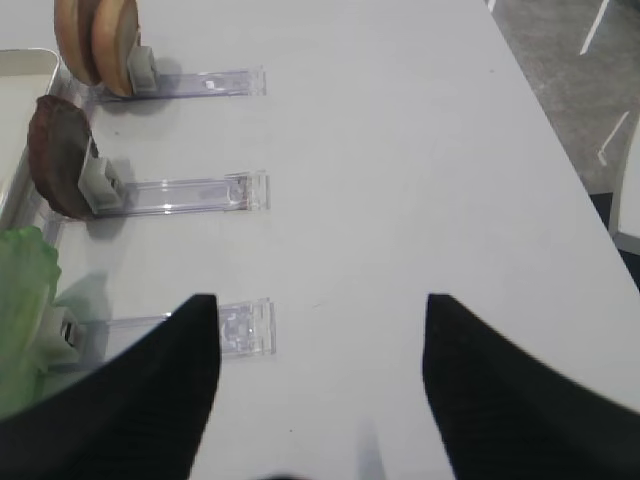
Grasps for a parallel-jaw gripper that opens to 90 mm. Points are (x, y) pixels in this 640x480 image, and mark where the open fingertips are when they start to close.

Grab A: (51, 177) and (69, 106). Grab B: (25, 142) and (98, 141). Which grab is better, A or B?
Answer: B

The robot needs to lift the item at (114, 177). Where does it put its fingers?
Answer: [[13, 186], [100, 110]]

